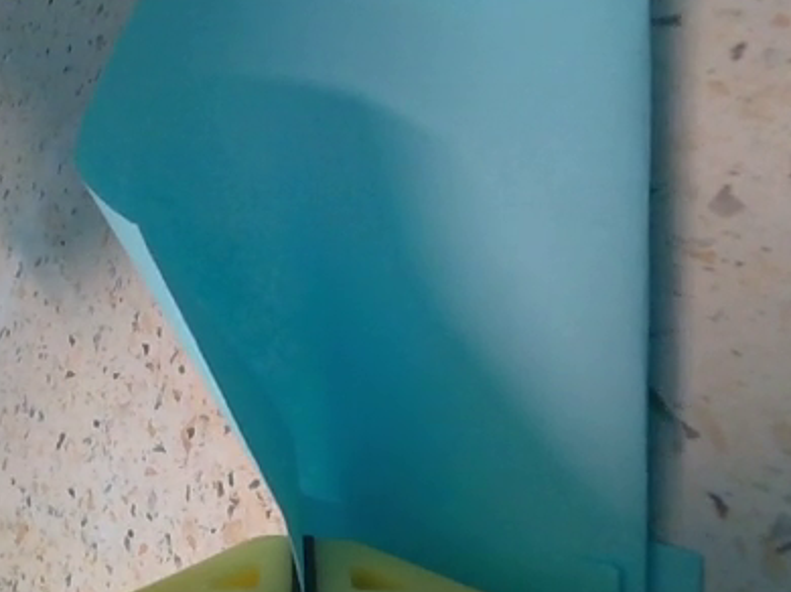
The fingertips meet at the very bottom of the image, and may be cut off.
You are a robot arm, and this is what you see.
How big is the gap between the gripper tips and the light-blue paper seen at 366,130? 6.2 centimetres
